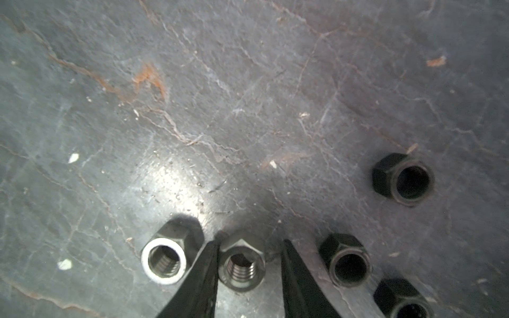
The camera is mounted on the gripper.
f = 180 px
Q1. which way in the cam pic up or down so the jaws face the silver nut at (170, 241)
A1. Up.

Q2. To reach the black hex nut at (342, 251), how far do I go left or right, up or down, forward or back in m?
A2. Right 0.043 m, up 0.012 m, back 0.006 m.

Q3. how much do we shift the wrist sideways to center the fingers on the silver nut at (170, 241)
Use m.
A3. Left 0.039 m.

